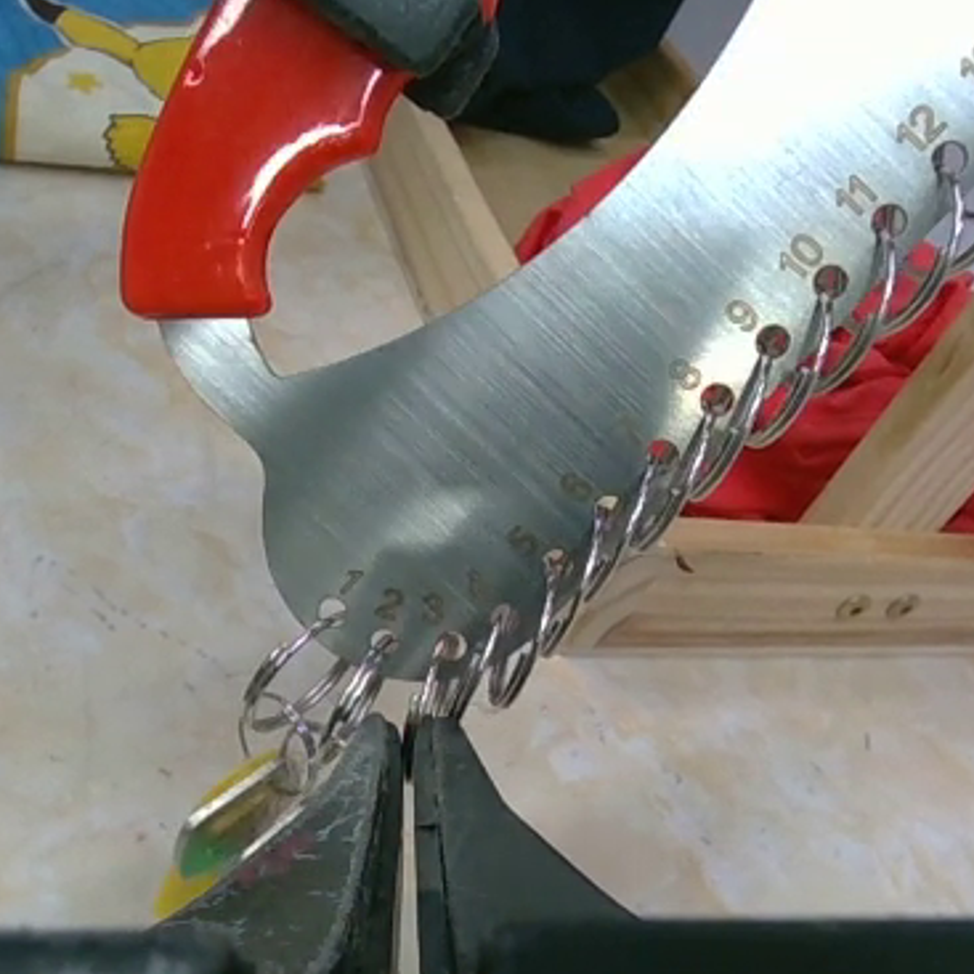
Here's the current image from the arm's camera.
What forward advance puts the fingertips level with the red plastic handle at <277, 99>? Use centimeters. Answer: 5.2 cm forward.
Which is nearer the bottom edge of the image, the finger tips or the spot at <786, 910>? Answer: The spot at <786, 910> is closer to the bottom edge than the finger tips.
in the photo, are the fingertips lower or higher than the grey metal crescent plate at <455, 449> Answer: The fingertips are lower in the photo.
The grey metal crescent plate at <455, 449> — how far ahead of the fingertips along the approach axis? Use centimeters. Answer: I'd say 2.5 cm.
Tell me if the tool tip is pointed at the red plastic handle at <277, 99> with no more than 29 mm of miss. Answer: no
